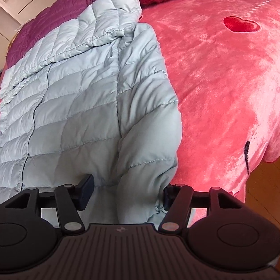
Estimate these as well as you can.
Operator: How far back from the lens is the cover at [232, 85]? Use a full sentence.
Robot: The cover at [232, 85] lies at roughly 16.5 centimetres from the camera.
Operator: Estimate the distance between the camera and the jacket at [75, 97]. Use a full sentence.
Robot: In camera coordinates, the jacket at [75, 97] has a depth of 21.7 centimetres.
Operator: Is the small dark strip at [246, 156] out past 20 centimetres from the camera?
Robot: No
